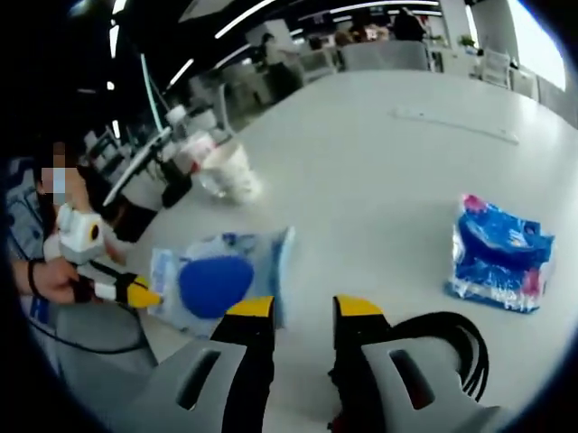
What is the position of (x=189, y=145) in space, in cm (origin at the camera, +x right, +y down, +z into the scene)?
(-16.2, -9.9, 24.2)

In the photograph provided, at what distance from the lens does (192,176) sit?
0.47 metres

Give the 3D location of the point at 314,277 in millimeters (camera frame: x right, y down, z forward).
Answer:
(16, 60, 169)

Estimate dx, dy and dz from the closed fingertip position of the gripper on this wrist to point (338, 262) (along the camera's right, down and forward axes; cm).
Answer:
(2.7, -0.9, 4.4)

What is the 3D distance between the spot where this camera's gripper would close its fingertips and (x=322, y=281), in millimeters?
39

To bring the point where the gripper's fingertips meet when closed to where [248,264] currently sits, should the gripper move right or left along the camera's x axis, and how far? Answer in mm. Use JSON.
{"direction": "left", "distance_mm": 62}

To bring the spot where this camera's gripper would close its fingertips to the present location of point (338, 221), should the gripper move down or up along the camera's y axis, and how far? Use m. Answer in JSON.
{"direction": "up", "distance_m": 0.045}

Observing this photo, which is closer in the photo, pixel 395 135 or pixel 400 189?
pixel 400 189

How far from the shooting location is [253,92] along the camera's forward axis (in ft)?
10.95

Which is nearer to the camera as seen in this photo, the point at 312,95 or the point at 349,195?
the point at 349,195

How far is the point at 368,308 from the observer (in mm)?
85

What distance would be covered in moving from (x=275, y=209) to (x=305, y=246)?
0.08 m

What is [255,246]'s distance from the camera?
20.5 cm

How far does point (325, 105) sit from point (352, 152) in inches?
10.77

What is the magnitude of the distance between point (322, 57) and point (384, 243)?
2.71 meters

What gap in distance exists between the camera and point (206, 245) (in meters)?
0.23

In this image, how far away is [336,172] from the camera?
10.13 inches

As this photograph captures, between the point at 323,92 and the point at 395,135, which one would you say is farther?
the point at 323,92

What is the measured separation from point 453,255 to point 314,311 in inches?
4.92

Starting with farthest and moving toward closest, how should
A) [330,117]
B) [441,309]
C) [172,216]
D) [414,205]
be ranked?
[330,117]
[172,216]
[414,205]
[441,309]

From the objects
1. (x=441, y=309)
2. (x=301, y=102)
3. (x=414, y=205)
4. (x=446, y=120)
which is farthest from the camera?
(x=301, y=102)

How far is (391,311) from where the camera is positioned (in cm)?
12.4

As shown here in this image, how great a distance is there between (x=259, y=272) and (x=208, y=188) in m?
0.20

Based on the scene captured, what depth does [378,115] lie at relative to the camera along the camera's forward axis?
0.34 m

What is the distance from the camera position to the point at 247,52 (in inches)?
107.31

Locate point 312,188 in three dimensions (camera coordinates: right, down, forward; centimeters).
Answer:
(2.1, -3.0, 25.2)

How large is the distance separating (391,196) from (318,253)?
104 mm
